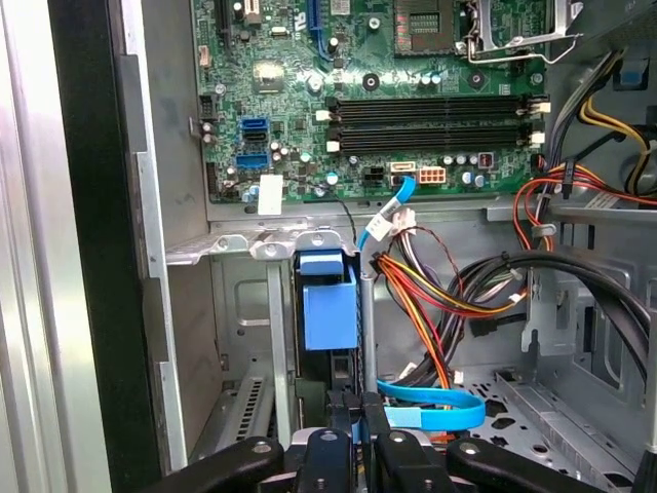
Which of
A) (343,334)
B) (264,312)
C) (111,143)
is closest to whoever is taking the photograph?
(111,143)

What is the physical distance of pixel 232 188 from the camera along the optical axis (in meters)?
0.288

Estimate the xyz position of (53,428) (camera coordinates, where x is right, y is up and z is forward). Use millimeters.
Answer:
(-225, -145, 328)

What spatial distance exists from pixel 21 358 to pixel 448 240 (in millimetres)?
350

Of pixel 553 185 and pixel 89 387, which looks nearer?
pixel 553 185

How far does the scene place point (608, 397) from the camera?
0.790ft

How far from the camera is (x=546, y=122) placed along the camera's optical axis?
0.295 metres

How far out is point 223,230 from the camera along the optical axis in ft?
0.997

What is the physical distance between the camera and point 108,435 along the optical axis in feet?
0.480

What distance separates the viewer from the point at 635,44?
264mm

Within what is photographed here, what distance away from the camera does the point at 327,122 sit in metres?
0.283

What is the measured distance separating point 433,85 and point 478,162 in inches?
2.48

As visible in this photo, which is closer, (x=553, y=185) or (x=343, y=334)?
(x=343, y=334)

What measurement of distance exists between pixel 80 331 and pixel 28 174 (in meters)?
0.126

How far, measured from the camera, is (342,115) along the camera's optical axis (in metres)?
0.278

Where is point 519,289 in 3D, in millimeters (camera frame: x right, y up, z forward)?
(127, -25, 269)

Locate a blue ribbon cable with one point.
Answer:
(431, 412)

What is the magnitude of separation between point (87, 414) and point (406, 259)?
28.5 centimetres
